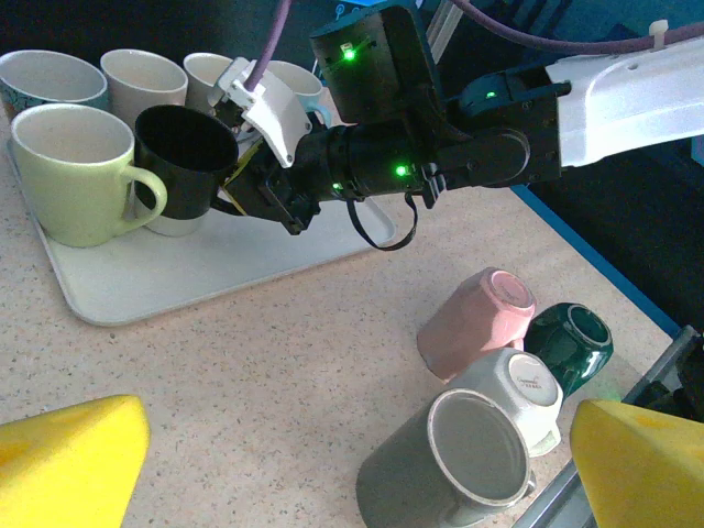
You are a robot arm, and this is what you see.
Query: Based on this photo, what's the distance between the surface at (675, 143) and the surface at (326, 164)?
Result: I get 638 mm.
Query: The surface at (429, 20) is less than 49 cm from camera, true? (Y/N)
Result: N
